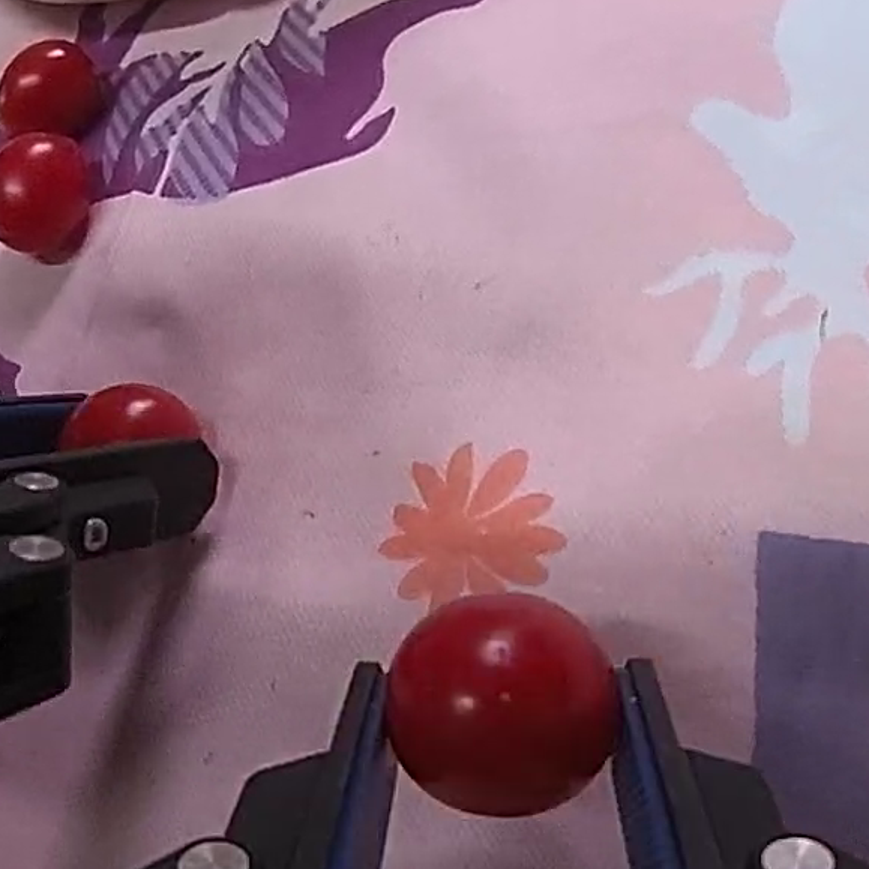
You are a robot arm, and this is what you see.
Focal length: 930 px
* **sensor-to-red tomato at [500, 692] distance:** 10.4 centimeters
* **the red tomato at [500, 692] aperture needed:** 2.8 centimeters
